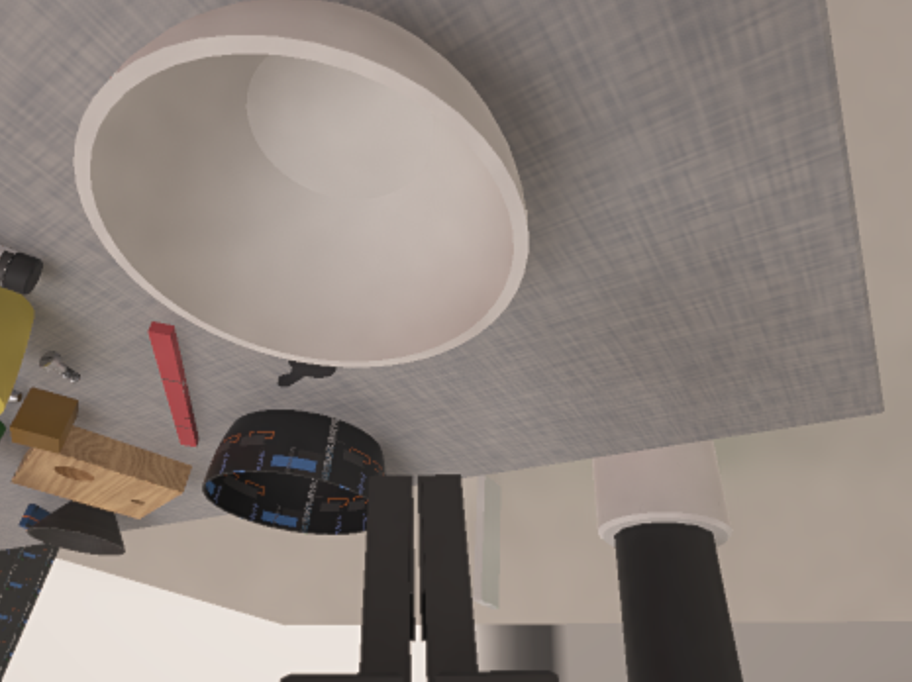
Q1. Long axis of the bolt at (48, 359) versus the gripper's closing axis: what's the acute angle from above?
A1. 71°

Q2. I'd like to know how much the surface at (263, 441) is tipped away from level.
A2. 84°

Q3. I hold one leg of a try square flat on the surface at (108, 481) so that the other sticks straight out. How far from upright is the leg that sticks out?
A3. 1°

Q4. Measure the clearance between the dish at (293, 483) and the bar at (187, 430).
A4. 2.1 cm

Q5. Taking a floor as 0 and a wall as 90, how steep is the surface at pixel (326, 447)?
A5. 83°

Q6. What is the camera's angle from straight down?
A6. 55°

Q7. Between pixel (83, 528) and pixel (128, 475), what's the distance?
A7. 14.8 cm

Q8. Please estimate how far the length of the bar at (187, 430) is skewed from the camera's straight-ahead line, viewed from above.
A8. 13°

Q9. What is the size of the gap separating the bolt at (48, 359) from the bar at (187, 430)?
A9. 5.0 cm

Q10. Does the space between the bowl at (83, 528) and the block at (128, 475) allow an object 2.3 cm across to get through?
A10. yes

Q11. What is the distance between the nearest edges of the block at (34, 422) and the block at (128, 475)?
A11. 1.7 cm

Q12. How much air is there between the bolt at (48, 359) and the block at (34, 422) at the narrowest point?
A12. 4.3 cm

